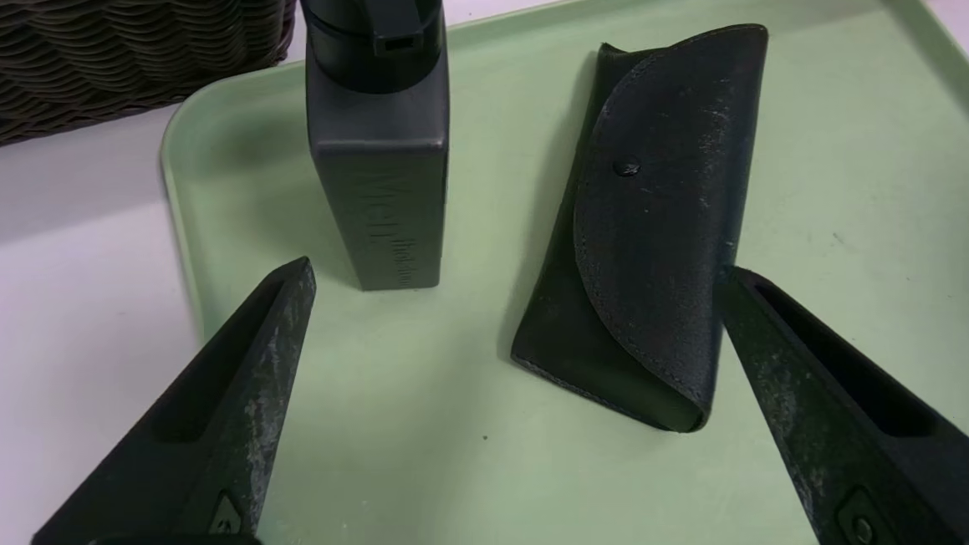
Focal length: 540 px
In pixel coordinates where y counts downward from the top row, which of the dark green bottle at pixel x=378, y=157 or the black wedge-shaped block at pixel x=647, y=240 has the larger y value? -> The black wedge-shaped block.
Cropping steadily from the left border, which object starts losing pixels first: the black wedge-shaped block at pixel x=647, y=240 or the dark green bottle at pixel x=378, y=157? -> The dark green bottle.
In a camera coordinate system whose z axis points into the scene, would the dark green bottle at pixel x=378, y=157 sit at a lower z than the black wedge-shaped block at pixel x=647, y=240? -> Yes.
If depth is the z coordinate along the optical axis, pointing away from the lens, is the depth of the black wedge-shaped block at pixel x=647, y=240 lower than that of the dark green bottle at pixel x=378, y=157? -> No.
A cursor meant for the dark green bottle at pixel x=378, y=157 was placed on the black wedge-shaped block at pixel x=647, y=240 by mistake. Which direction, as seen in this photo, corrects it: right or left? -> Left.
